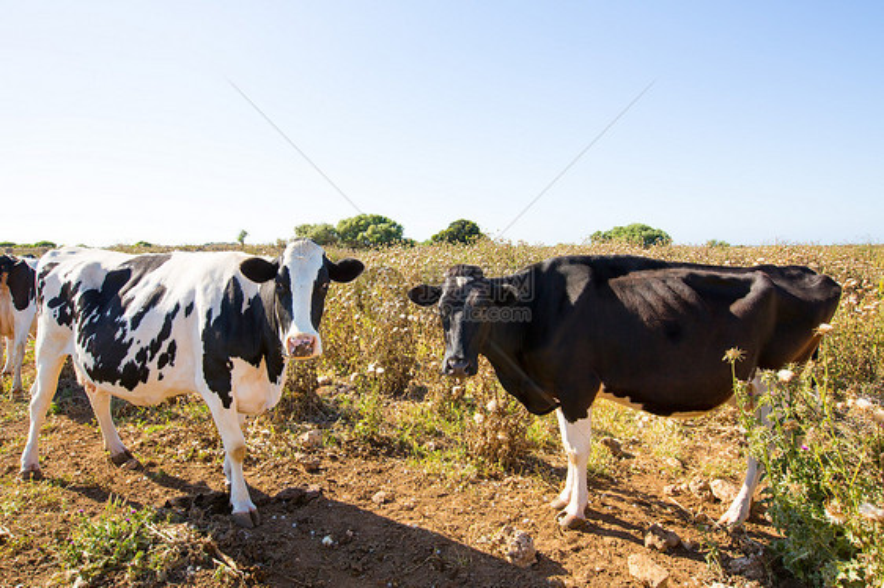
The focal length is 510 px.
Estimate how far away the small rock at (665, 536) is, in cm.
377.7
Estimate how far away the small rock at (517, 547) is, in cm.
357.6
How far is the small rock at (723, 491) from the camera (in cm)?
442.2
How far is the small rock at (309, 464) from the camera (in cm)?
504.3
